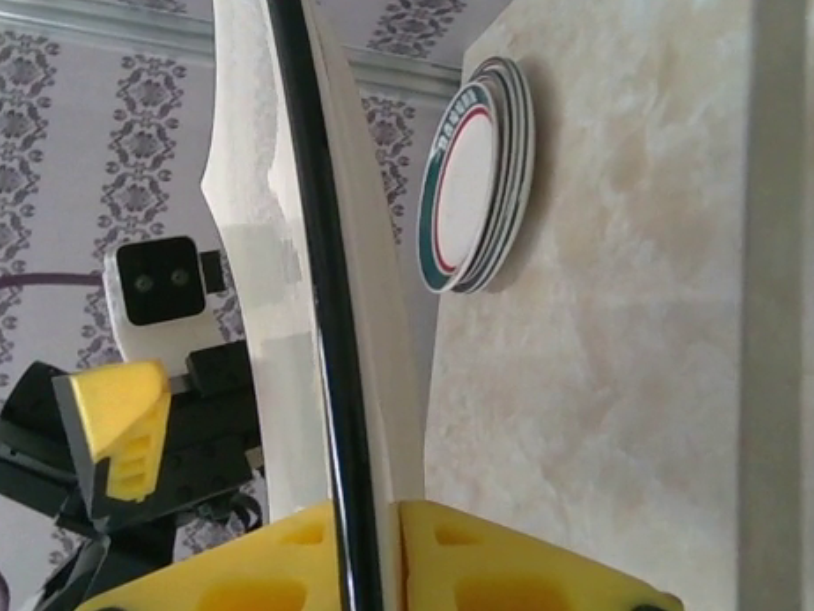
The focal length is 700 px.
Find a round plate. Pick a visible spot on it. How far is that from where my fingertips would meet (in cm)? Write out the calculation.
Where the fingertips would meet: pixel (373, 535), depth ≈ 9.3 cm
Round plate: pixel (460, 173), depth ≈ 62.5 cm
Forward = object depth - fingertip depth = 62.5 - 9.3 = 53.2 cm
Right of the fingertips ≈ 8.2 cm
Down from the fingertips ≈ -12.5 cm
Total distance = √(forward² + right² + down²) = √(53.2² + 8.2² + (-12.5)²) = 55.3 cm
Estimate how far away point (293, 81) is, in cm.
7.2
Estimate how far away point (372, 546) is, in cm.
6.3
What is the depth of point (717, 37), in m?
0.339
